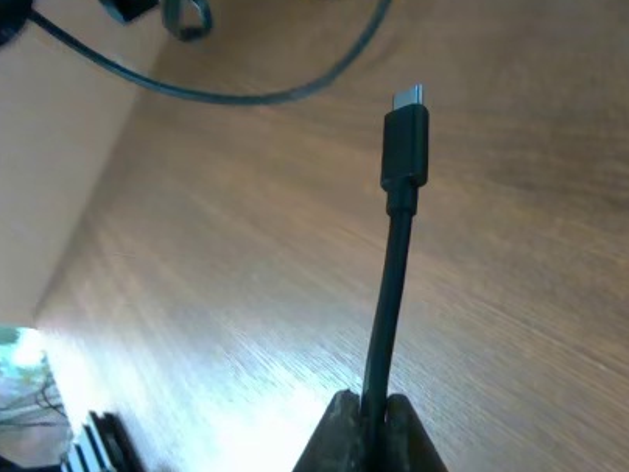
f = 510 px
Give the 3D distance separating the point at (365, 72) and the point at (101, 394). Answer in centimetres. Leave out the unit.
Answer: 41.1
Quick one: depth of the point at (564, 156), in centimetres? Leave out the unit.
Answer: 24.0
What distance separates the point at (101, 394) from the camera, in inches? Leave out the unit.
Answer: 21.3
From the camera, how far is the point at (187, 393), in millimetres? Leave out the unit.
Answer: 424
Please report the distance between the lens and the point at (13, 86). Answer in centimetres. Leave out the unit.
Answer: 71.4
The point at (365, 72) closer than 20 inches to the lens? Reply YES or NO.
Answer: YES
